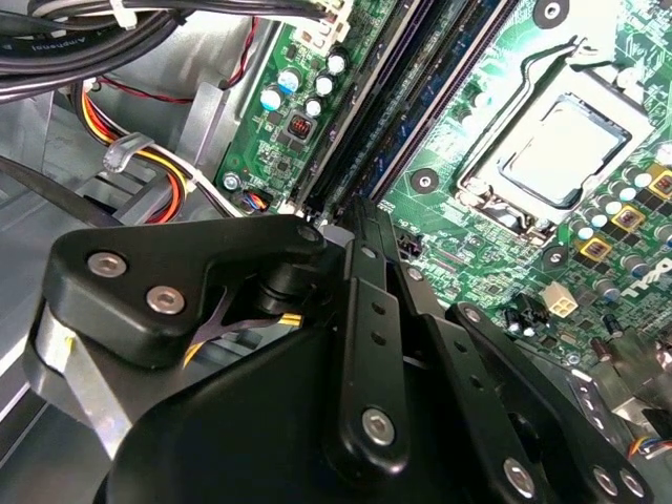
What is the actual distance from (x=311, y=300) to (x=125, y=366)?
0.173 feet

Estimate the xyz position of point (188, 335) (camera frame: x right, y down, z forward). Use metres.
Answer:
(-0.025, 0.015, 0.072)

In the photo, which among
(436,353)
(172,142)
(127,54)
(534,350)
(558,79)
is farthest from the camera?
(534,350)

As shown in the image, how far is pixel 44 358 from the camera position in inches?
3.12

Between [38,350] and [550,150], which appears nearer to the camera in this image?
[38,350]

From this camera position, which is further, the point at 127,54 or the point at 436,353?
the point at 127,54

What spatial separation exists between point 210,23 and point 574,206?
0.559 feet

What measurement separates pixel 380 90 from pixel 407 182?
4.2 cm

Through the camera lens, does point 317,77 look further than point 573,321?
No

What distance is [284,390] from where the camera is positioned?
72 mm

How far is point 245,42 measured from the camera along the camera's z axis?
16.4 centimetres

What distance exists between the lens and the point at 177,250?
0.087m

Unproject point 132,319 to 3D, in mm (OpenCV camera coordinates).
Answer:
(-33, 12, 68)

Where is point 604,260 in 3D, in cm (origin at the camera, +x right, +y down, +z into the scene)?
(12.8, 0.6, 19.6)

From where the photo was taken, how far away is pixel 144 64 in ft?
0.587

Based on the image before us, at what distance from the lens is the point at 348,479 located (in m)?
0.061

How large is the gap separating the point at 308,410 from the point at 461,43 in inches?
5.38

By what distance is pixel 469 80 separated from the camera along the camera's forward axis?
0.516ft

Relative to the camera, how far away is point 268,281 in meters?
0.111

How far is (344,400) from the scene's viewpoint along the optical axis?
6.6 cm

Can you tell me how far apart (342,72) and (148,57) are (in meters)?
0.089

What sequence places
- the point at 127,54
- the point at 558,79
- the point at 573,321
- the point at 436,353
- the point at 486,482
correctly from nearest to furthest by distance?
1. the point at 486,482
2. the point at 436,353
3. the point at 127,54
4. the point at 558,79
5. the point at 573,321

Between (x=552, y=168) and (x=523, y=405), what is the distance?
107 millimetres
